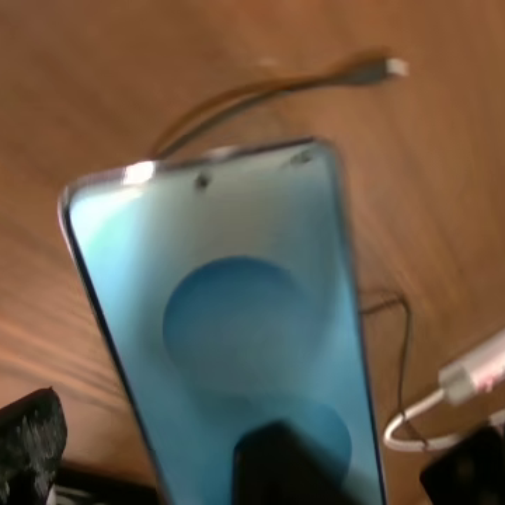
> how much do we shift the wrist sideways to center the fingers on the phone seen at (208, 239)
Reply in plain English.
To be in line with the phone seen at (208, 239), the fingertips should slide 2.0 centimetres left.
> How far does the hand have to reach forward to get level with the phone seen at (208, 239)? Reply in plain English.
The along-axis distance from the fingertips to the phone seen at (208, 239) works out to 3.4 centimetres.
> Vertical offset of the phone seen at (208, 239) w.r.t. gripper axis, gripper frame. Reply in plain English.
From the hand camera's perspective, the phone seen at (208, 239) is offset from the gripper centerline by 2.5 centimetres up.
